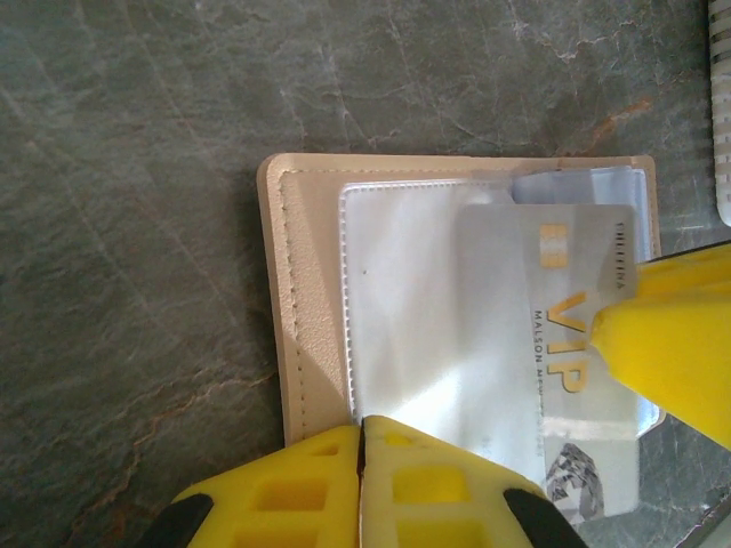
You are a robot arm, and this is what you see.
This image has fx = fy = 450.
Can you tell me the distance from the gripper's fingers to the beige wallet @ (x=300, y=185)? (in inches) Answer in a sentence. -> The separation between the fingertips and the beige wallet @ (x=300, y=185) measures 2.1 inches.
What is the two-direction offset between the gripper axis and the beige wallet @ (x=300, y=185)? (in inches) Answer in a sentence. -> The in-plane displacement from the gripper axis to the beige wallet @ (x=300, y=185) amounts to 0.5 inches to the left and 2.0 inches up.
